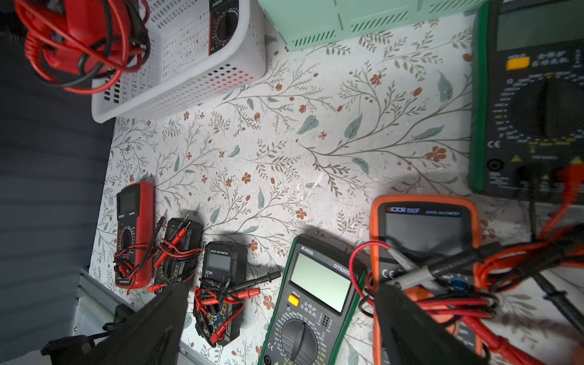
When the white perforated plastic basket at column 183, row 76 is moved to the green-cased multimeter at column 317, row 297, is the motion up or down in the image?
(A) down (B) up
(A)

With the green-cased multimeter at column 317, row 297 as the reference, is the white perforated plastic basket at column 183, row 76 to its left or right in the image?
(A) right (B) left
(B)

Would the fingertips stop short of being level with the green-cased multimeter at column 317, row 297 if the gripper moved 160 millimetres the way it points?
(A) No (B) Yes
(A)

